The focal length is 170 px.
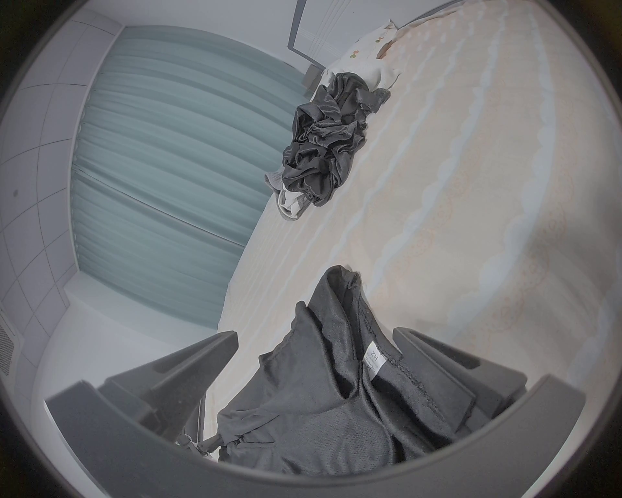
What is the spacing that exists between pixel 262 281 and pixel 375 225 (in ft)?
1.279

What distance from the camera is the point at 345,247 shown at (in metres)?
0.202

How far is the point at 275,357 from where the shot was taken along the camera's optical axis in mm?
208

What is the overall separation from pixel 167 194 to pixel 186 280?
1.022 m

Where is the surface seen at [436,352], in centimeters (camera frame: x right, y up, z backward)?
(5.4, -4.5, -5.5)

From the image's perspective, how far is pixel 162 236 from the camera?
140.1 centimetres

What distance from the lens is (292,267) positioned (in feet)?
1.059

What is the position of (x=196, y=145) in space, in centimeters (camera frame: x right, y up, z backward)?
(-97.7, 88.1, -111.4)

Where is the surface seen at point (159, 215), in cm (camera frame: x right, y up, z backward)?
(-149.8, 34.0, -129.6)

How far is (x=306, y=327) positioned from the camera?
166 millimetres

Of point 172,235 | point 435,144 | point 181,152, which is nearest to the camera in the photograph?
point 435,144

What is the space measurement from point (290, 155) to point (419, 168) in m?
0.247

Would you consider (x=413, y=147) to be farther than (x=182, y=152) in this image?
No

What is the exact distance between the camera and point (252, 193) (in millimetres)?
1440

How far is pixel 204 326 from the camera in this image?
84.77 inches

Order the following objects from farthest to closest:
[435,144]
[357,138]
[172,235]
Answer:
[172,235] → [357,138] → [435,144]

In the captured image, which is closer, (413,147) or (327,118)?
(413,147)

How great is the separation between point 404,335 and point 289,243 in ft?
1.093

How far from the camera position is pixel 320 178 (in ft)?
0.912

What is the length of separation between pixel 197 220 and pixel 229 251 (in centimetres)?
45.8

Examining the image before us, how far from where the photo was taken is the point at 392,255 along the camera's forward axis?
139mm

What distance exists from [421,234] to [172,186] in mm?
1842

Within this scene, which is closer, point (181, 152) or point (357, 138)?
point (357, 138)
